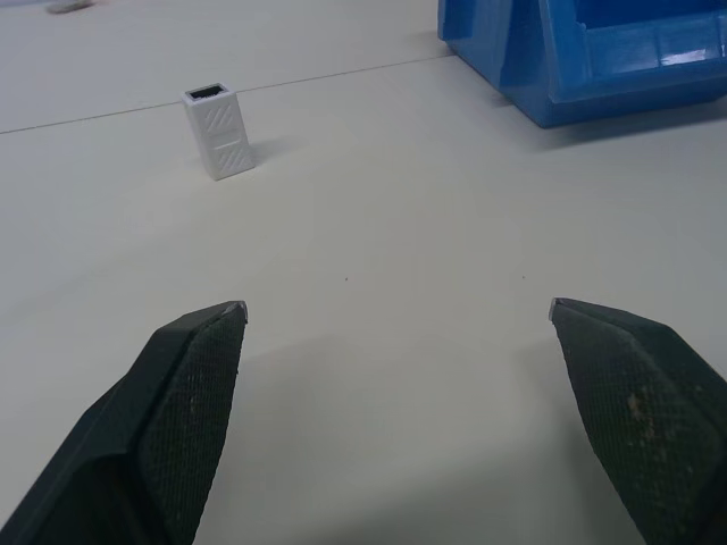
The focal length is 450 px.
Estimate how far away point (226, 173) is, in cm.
20.3
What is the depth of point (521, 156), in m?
0.197
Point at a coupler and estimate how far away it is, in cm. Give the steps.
Location: (215, 132)
Endpoints: (206, 86), (232, 175)
Apparent size = √((232 - 206)² + (175 - 86)²) = 93 px
Physical size ≈ 3.9 cm
Depth = focal length · physical size / apparent size = 450 · 3.9 / 93 = 18.9 cm
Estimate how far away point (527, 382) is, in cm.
11.0
